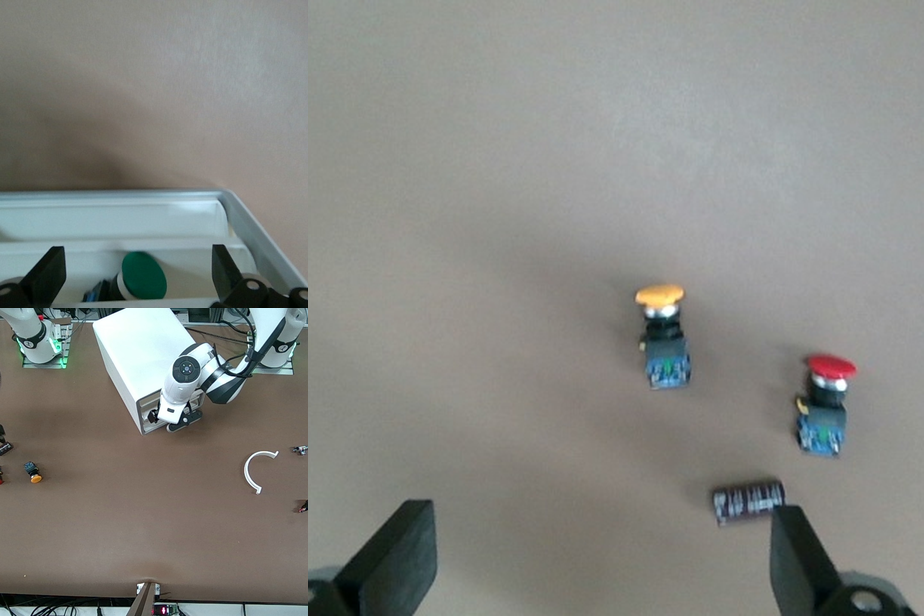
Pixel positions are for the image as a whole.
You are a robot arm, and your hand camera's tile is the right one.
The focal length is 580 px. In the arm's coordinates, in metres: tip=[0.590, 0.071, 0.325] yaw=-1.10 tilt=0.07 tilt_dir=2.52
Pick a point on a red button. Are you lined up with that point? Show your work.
Red button: pixel (827, 404)
Where the gripper would land: (653, 326)
Gap right in the image ≈ 0.142 m
Gap up in the image ≈ -0.068 m
Image right, in the arm's axes = (cos(yaw), sin(yaw)) = (cos(-1.10), sin(-1.10)) = (0.454, -0.891)
Image up, in the arm's axes = (-sin(yaw), cos(yaw)) = (0.891, 0.454)
Move = gap right × image right + gap up × image up = 0.142 × (0.454, -0.891) + (-0.068) × (0.891, 0.454) = (0.004, -0.157) m
Target = tip + move = (0.590, 0.071) + (0.004, -0.157) = (0.594, -0.086) m
Distance to move = √(0.004² + (-0.157)²) = 0.157 m
Lined up (within 0.02 m)? 0.157 ≥ 0.02, so no
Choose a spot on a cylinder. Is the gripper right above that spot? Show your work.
Cylinder: pixel (750, 502)
Where the gripper would land: (653, 326)
Gap right in the image ≈ 0.080 m
Gap up in the image ≈ -0.156 m
Image right, in the arm's axes = (cos(yaw), sin(yaw)) = (cos(-1.10), sin(-1.10)) = (0.454, -0.891)
Image up, in the arm's axes = (-sin(yaw), cos(yaw)) = (0.891, 0.454)
Move = gap right × image right + gap up × image up = 0.080 × (0.454, -0.891) + (-0.156) × (0.891, 0.454) = (-0.103, -0.142) m
Target = tip + move = (0.590, 0.071) + (-0.103, -0.142) = (0.487, -0.071) m
Distance to move = √((-0.103)² + (-0.142)²) = 0.175 m
Lined up (within 0.02 m)? 0.175 ≥ 0.02, so no
